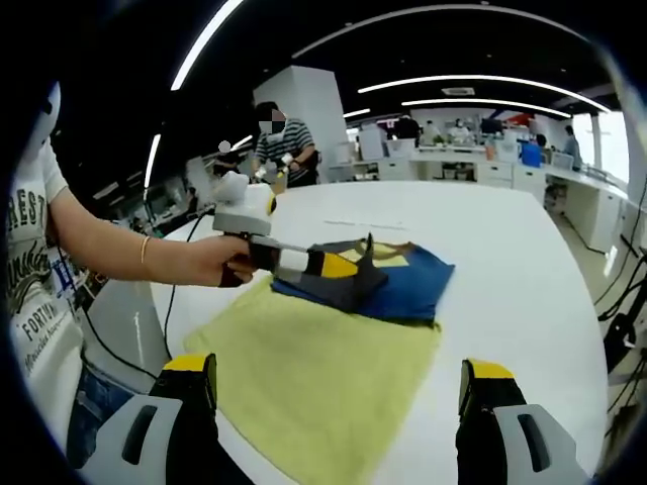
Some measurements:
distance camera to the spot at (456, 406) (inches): 5.8
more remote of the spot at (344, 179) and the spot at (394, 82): spot at (394, 82)
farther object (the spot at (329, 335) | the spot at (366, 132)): spot at (366, 132)
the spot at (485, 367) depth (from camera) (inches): 3.0
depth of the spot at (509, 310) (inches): 8.5
